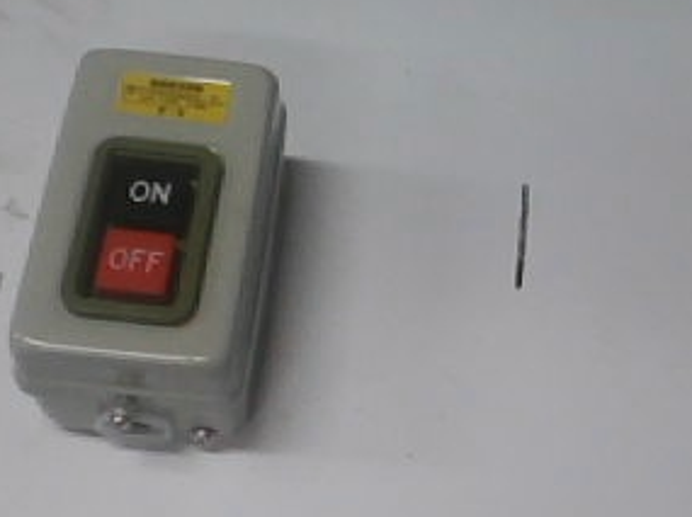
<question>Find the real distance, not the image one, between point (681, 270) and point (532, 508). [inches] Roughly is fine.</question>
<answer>4in.</answer>
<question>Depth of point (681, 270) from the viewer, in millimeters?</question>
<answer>363mm.</answer>
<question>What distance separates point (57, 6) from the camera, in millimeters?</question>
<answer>409mm.</answer>
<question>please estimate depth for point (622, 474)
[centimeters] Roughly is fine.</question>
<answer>33cm.</answer>
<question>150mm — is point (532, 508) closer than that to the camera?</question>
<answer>No.</answer>
